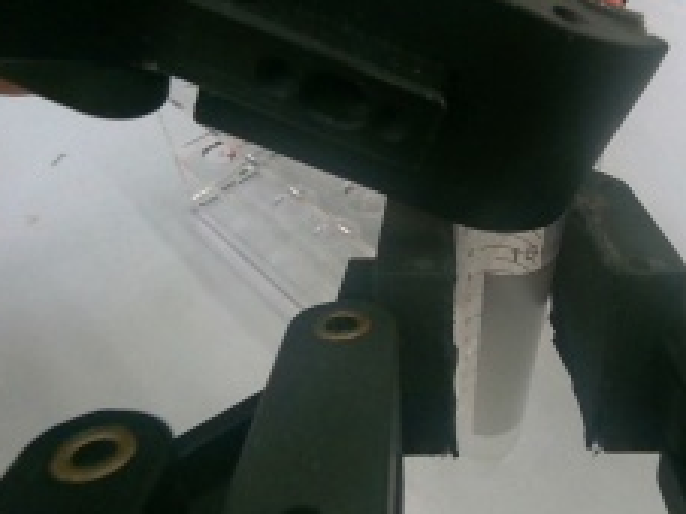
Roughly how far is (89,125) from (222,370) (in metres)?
0.177

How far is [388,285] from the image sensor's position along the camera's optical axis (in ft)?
0.254

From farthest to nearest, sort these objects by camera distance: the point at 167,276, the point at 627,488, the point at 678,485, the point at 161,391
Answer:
the point at 167,276
the point at 161,391
the point at 627,488
the point at 678,485

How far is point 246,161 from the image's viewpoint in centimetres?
32.4

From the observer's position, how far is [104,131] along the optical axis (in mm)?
354

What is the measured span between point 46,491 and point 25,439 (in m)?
0.205

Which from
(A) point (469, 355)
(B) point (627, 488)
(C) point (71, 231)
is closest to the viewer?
(A) point (469, 355)

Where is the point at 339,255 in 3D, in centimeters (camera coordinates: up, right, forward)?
(0.1, 0.0, 27.8)

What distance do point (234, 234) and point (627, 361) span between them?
0.767ft

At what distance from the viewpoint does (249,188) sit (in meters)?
0.312

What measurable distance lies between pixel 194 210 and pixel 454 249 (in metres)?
0.240

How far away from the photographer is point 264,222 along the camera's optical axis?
11.71 inches

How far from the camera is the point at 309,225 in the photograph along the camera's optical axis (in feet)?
0.957

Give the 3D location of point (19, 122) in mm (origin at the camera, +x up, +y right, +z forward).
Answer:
(70, -164, 367)

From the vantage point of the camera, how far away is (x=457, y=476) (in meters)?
0.210

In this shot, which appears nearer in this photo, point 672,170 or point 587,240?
point 587,240

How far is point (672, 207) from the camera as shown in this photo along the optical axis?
27.2cm

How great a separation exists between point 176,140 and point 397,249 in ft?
0.914

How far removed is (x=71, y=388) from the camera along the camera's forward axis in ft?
0.832

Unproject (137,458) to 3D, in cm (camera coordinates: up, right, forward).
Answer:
(-1.7, -1.7, 6.0)

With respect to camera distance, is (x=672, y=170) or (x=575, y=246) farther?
(x=672, y=170)

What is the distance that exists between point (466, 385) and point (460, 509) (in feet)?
0.364

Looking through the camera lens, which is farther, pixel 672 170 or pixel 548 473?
pixel 672 170
